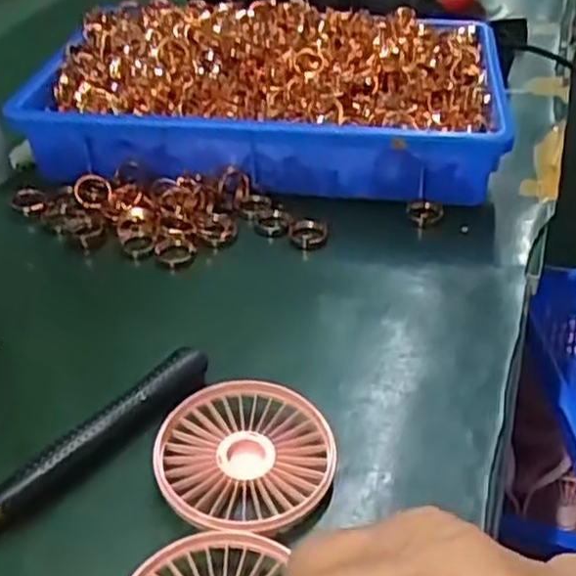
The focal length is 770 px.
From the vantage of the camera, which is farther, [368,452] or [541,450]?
[541,450]

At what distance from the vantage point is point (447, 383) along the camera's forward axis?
1.402 feet

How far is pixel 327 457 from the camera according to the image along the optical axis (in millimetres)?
384

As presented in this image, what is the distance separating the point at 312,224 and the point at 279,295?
7.2 cm

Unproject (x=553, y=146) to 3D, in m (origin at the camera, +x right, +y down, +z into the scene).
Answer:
(0.229, -0.121, 0.660)

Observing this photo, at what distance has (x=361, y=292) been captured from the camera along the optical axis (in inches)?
19.35

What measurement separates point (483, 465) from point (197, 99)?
14.76 inches

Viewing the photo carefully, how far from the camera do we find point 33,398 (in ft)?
1.402

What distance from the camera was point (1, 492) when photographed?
14.13 inches

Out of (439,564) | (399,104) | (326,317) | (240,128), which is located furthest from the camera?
(399,104)

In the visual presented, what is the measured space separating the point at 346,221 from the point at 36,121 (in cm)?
22.9

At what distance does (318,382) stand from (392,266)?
0.119 m

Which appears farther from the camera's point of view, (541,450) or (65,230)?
(541,450)

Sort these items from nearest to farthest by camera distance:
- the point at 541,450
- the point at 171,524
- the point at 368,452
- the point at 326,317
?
the point at 171,524 < the point at 368,452 < the point at 326,317 < the point at 541,450

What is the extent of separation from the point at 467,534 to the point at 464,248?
345 millimetres

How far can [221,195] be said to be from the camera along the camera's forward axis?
1.859ft

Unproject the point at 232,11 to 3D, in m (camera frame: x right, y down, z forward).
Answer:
(-0.043, -0.218, 0.628)

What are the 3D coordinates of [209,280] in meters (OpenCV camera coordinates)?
(-0.051, -0.005, 0.510)

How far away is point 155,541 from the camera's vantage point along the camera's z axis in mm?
349

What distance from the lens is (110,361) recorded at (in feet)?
1.501

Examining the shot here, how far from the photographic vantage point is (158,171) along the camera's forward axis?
578 mm

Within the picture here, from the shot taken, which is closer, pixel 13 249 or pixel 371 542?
pixel 371 542

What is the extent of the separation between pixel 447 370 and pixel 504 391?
0.034 meters
